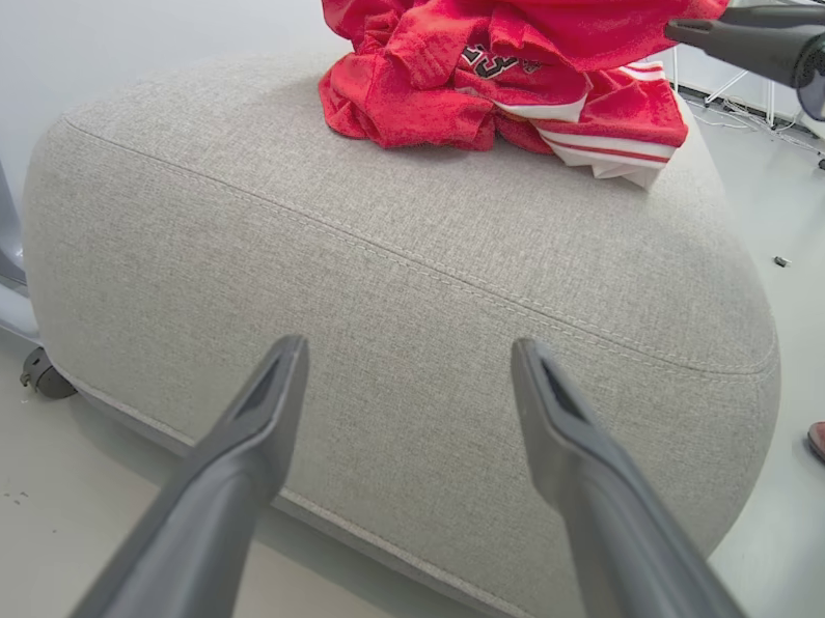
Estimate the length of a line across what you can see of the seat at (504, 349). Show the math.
Actual size ~ 50.5 cm
Opposite edges: (29, 276), (779, 392)
Size in pixels = sqrt((779 - 29)**2 + (392 - 276)**2) = 759 px
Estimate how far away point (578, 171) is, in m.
0.357
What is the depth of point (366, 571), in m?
0.461
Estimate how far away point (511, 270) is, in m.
0.279
